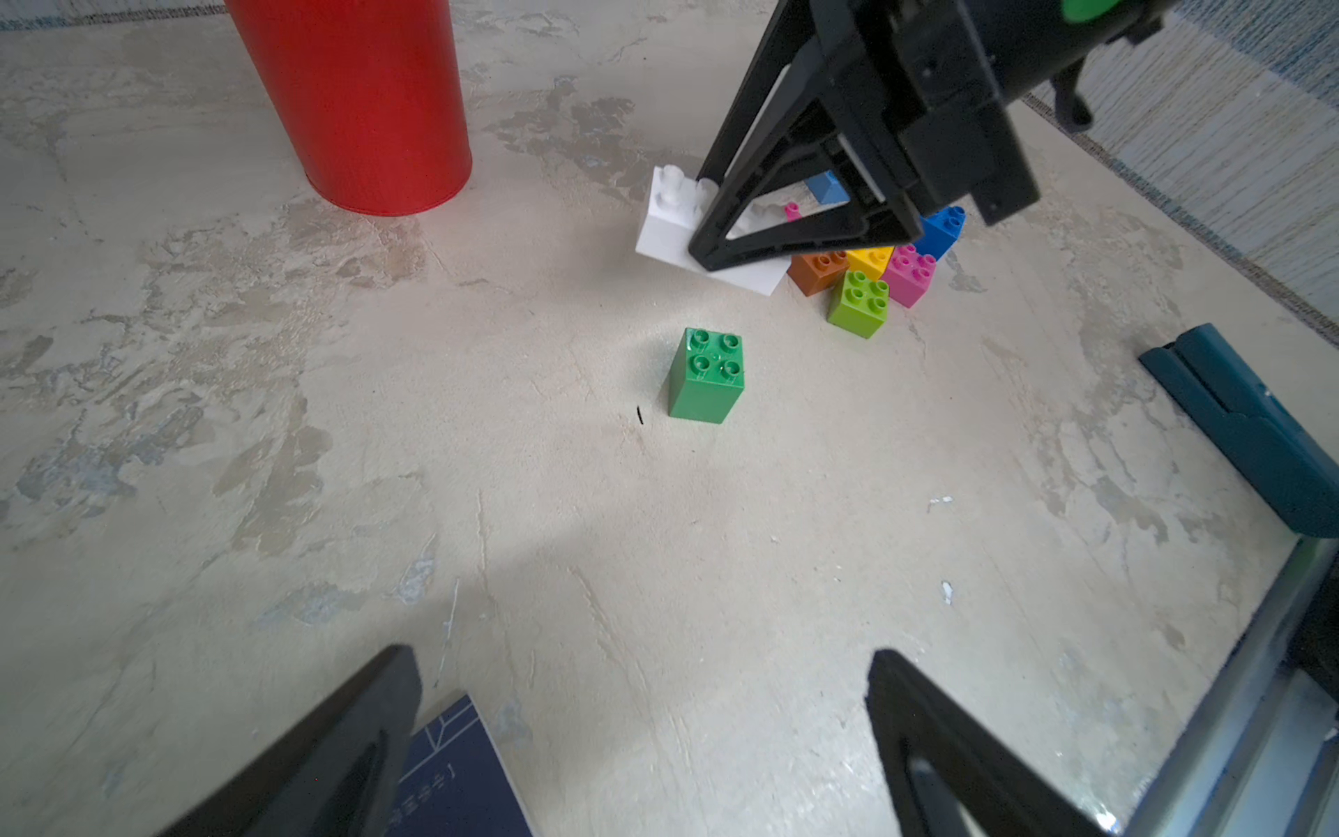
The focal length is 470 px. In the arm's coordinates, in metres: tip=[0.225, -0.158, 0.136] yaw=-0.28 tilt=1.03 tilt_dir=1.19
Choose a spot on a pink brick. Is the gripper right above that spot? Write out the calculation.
Pink brick: pixel (909, 274)
Going straight down, the gripper lands at: (603, 694)
Gap right in the image ≈ 0.204 m
Gap up in the image ≈ 0.246 m
Image right, in the arm's axes = (cos(yaw), sin(yaw)) = (cos(-0.28), sin(-0.28)) = (0.961, -0.276)
Image up, in the arm's axes = (-sin(yaw), cos(yaw)) = (0.276, 0.961)
Move = gap right · image right + gap up · image up = 0.204 · (0.961, -0.276) + 0.246 · (0.276, 0.961) = (0.264, 0.180) m
New position = tip + move = (0.225, -0.158) + (0.264, 0.180) = (0.489, 0.022) m
Length of the move = √(0.264² + 0.180²) = 0.320 m
Lined up (within 0.02 m)? 0.320 ≥ 0.02, so no
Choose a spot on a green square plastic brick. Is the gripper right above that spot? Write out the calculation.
Green square plastic brick: pixel (708, 358)
Going straight down, the gripper lands at: (603, 694)
Gap right in the image ≈ 0.042 m
Gap up in the image ≈ 0.139 m
Image right, in the arm's axes = (cos(yaw), sin(yaw)) = (cos(-0.28), sin(-0.28)) = (0.961, -0.276)
Image up, in the arm's axes = (-sin(yaw), cos(yaw)) = (0.276, 0.961)
Move = gap right · image right + gap up · image up = 0.042 · (0.961, -0.276) + 0.139 · (0.276, 0.961) = (0.079, 0.122) m
New position = tip + move = (0.225, -0.158) + (0.079, 0.122) = (0.304, -0.036) m
Length of the move = √(0.079² + 0.122²) = 0.145 m
Lined up (within 0.02 m)? 0.145 ≥ 0.02, so no
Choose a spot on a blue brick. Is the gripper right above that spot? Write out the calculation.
Blue brick: pixel (936, 242)
Going straight down, the gripper lands at: (603, 694)
Gap right in the image ≈ 0.229 m
Gap up in the image ≈ 0.271 m
Image right, in the arm's axes = (cos(yaw), sin(yaw)) = (cos(-0.28), sin(-0.28)) = (0.961, -0.276)
Image up, in the arm's axes = (-sin(yaw), cos(yaw)) = (0.276, 0.961)
Move = gap right · image right + gap up · image up = 0.229 · (0.961, -0.276) + 0.271 · (0.276, 0.961) = (0.295, 0.197) m
New position = tip + move = (0.225, -0.158) + (0.295, 0.197) = (0.520, 0.039) m
Length of the move = √(0.295² + 0.197²) = 0.355 m
Lined up (within 0.02 m)? 0.355 ≥ 0.02, so no
